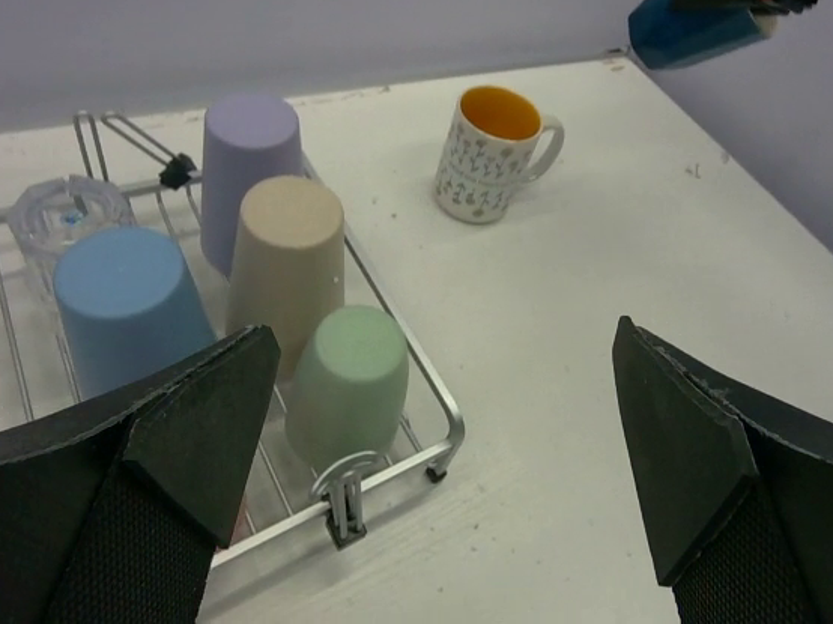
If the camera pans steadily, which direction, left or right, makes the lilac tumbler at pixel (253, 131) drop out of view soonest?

right

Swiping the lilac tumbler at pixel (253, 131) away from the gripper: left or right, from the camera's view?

left

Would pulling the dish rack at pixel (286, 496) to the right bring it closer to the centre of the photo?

yes

